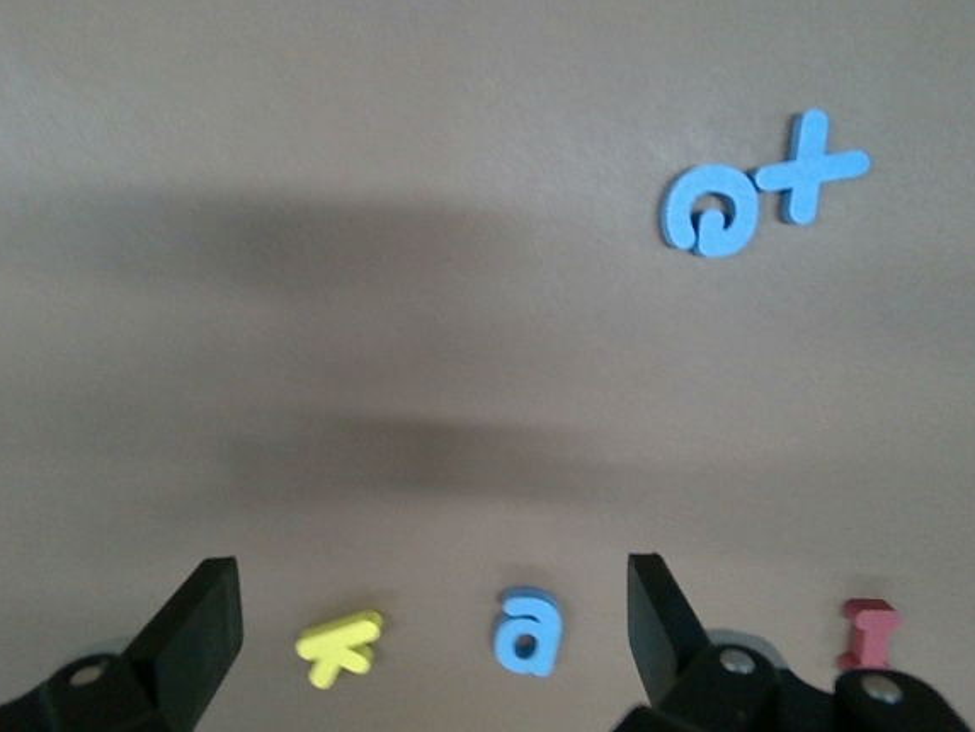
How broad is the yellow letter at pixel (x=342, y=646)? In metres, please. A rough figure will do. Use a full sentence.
The width across the yellow letter at pixel (x=342, y=646) works out to 0.02 metres.

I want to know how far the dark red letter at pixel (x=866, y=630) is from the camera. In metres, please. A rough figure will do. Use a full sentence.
The dark red letter at pixel (x=866, y=630) has a depth from the camera of 0.25 metres.

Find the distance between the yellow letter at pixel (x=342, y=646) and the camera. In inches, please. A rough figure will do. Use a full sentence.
In this image, the depth of the yellow letter at pixel (x=342, y=646) is roughly 10 inches.

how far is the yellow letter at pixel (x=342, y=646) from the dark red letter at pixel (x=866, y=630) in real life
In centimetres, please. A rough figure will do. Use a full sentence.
In the real scene, the dark red letter at pixel (x=866, y=630) and the yellow letter at pixel (x=342, y=646) are separated by 20 centimetres, point to point.

